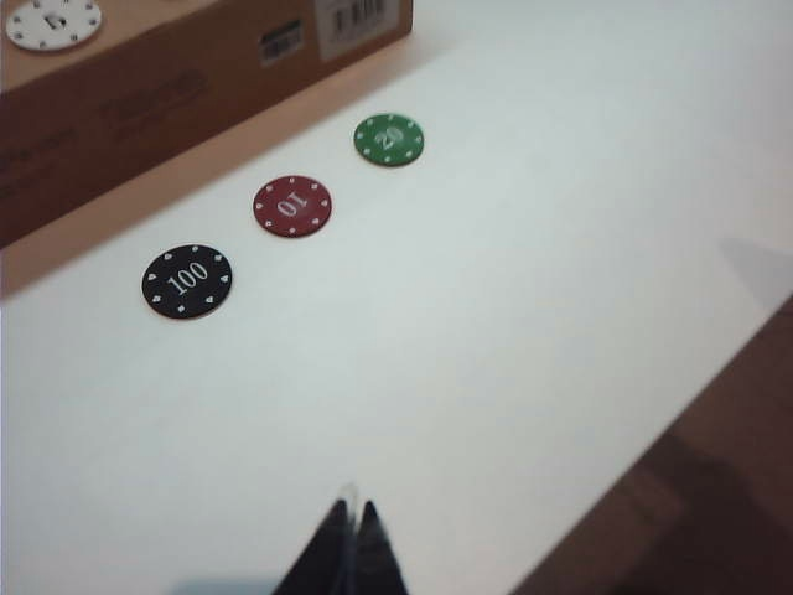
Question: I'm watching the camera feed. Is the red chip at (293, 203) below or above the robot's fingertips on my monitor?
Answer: Above.

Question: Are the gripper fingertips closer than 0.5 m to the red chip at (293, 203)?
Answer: Yes.

